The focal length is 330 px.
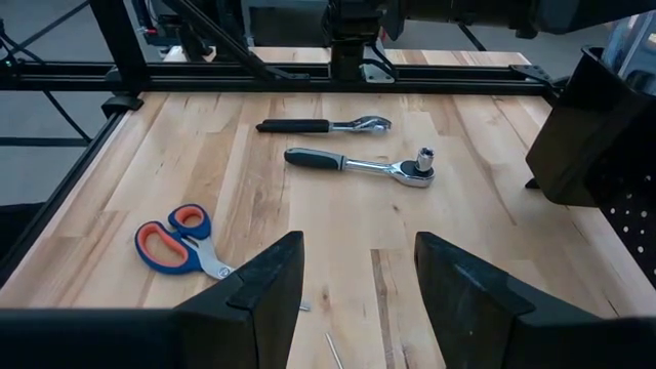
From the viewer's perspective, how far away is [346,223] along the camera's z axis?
38.7cm

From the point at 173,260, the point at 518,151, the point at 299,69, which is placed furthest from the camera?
the point at 299,69

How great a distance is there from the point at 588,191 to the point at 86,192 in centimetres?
57.6

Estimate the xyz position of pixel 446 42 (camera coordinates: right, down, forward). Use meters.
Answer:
(0.984, -1.206, 2.767)

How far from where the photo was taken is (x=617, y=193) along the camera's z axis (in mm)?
337

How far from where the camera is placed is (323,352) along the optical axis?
0.939ft

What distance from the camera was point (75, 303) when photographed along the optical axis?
30.8cm

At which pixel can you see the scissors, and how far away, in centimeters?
[176,238], 35.3 centimeters

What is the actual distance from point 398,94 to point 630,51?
337mm

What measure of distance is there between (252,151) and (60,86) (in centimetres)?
38.4

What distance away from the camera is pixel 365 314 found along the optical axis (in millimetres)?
311

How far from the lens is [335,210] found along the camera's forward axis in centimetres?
40.0

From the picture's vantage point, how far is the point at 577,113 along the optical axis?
0.326 m

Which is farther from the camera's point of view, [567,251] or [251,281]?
[567,251]

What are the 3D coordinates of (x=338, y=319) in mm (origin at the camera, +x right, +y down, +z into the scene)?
(9, 123, 307)

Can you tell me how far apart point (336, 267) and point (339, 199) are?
9.5 cm

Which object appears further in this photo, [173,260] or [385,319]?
[173,260]

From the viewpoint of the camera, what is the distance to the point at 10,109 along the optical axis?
1907 millimetres
